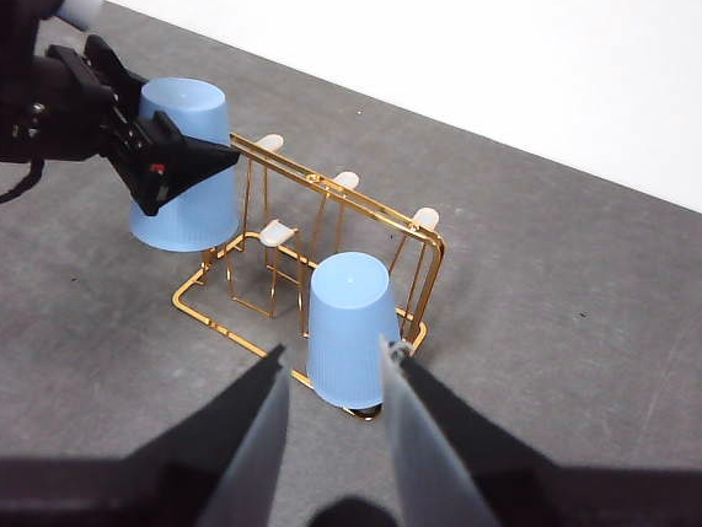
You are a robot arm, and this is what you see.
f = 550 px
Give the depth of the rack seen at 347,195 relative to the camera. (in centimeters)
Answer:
42.1cm
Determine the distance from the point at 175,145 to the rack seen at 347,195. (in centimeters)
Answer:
13.4cm
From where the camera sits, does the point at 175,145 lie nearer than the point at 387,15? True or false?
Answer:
true
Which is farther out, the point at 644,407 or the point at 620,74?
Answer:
the point at 620,74
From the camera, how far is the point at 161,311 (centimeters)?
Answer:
52.7cm
